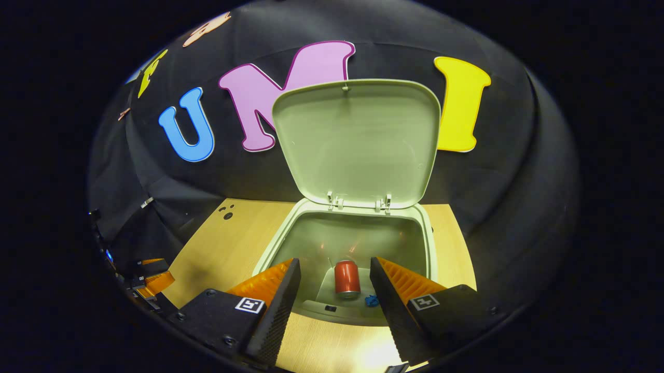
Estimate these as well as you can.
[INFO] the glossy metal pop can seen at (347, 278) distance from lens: 333 mm
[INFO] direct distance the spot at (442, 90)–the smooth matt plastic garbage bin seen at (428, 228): 332 mm
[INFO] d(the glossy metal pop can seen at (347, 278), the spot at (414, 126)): 361 mm
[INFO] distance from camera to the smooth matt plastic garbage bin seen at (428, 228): 185 mm
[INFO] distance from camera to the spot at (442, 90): 241 mm
